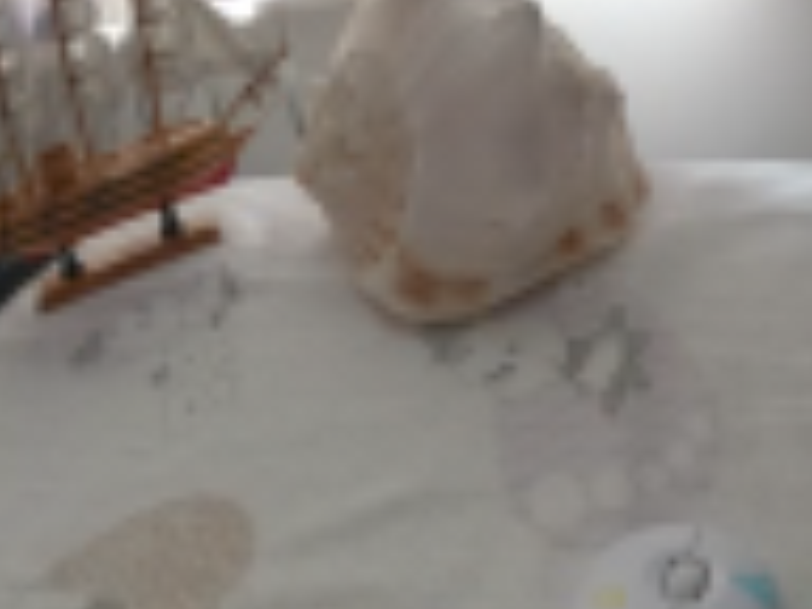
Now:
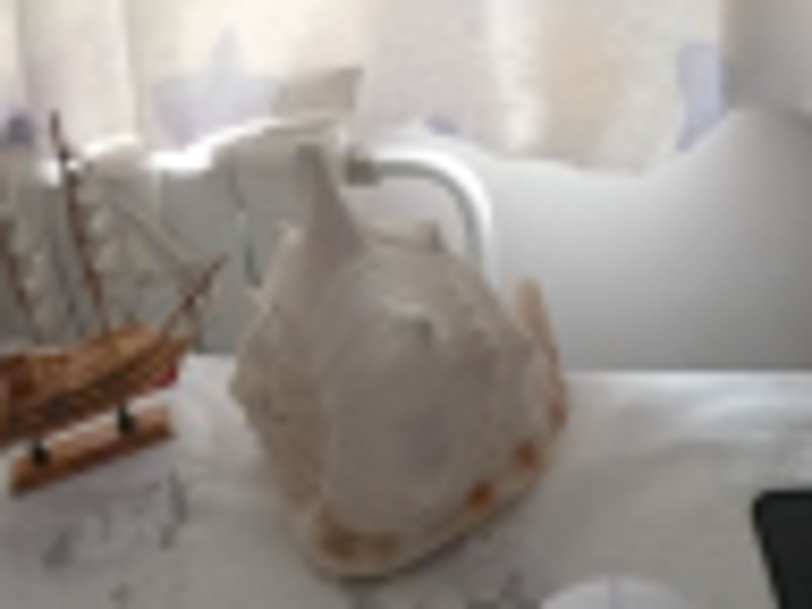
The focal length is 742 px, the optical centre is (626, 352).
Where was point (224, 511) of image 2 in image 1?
[281, 287]
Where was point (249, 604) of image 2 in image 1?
[312, 363]
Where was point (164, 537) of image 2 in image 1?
[212, 317]
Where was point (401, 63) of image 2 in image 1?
out of view
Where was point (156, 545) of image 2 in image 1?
[202, 326]
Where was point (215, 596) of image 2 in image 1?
[272, 360]
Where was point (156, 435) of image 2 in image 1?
[204, 240]
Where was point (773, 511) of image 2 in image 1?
out of view
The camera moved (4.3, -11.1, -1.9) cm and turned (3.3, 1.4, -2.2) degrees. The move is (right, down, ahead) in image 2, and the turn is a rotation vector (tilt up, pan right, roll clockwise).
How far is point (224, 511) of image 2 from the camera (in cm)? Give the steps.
Match in image 1: (281, 287)
Lens distortion: too large to triangulate
Depth ≈ 37.5 cm
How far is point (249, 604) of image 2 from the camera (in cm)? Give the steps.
Match in image 1: (312, 363)
Lens distortion: too large to triangulate
Depth ≈ 32.6 cm
